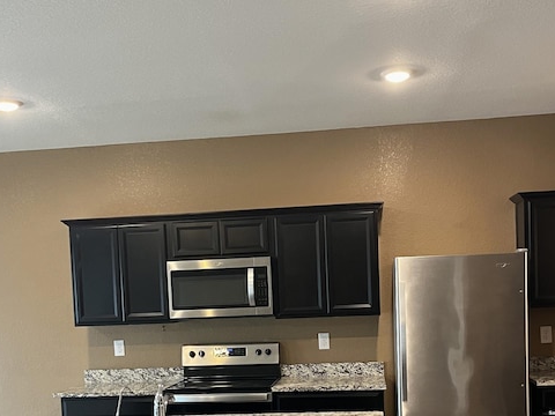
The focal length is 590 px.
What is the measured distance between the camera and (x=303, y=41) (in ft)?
8.50

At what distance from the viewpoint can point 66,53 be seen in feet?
8.58

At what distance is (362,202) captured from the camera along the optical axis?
4.29m

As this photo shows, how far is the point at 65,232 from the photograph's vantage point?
4.65 m

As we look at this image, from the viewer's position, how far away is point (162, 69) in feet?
9.53

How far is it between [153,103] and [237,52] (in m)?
0.98

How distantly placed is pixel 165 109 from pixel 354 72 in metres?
1.24

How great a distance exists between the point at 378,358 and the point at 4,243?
305cm

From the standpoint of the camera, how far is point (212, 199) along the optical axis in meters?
4.57

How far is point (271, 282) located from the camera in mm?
4137

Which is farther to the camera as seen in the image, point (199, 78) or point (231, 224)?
point (231, 224)

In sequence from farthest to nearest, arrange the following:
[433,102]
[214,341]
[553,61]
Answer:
[214,341] → [433,102] → [553,61]

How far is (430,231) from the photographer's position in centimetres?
440

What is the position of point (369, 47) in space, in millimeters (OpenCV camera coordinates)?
(418, -728, 2711)

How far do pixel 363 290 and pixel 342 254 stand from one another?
0.94 ft

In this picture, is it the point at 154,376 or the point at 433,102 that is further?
the point at 154,376

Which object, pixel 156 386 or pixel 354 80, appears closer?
pixel 354 80

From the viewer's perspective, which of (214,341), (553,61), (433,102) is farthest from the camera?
(214,341)

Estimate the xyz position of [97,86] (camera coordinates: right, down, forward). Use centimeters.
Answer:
(-95, -64, 311)

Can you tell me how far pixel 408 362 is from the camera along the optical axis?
12.6ft

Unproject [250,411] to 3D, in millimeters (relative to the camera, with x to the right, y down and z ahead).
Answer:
(-184, 1382, 4016)

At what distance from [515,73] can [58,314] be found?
3.66m

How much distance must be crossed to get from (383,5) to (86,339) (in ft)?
11.5
